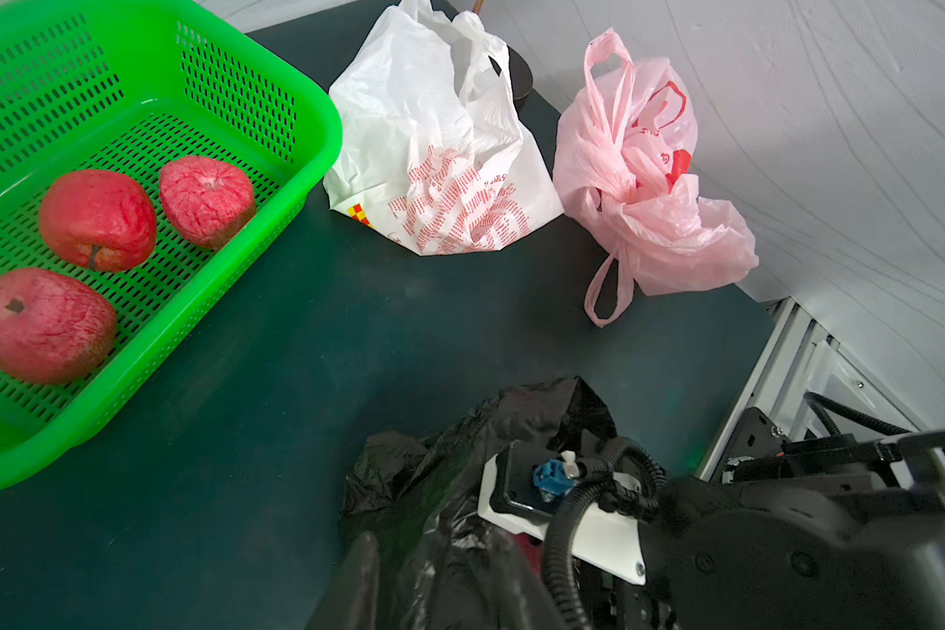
- To back away from the red apple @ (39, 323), should the gripper move toward the right or left side of the image?
A: right
B: left
- A
- The red apple sits toward which compass direction, west or east, if this photo was taken with the camera level and looking north?
A: west
B: east
- A
